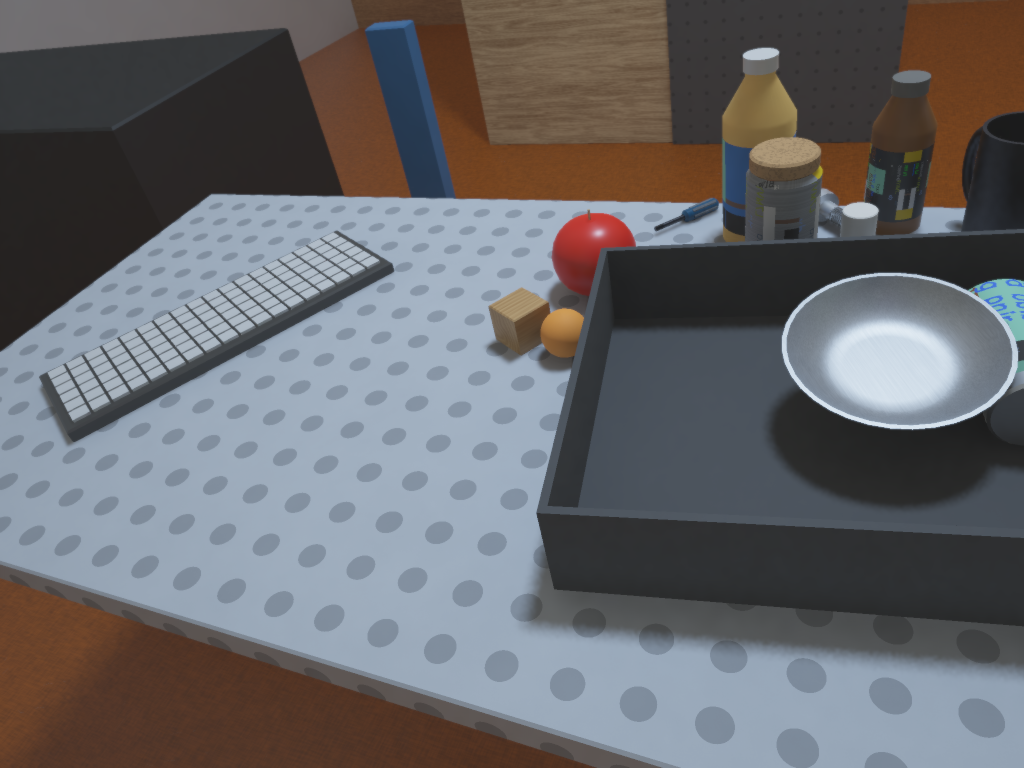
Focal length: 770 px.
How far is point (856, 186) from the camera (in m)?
2.294
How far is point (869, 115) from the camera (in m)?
2.438
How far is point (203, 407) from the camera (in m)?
0.723
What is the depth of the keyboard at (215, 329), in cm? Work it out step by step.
Actual size ~ 35.4 cm
Edge pixels: (55, 409), (372, 251)
Size in the image = sqrt((372 - 55)**2 + (409 - 251)**2) = 354 px
Depth = focal length * actual size / size in the image = 770 * 35.4 / 354 = 77.0 cm
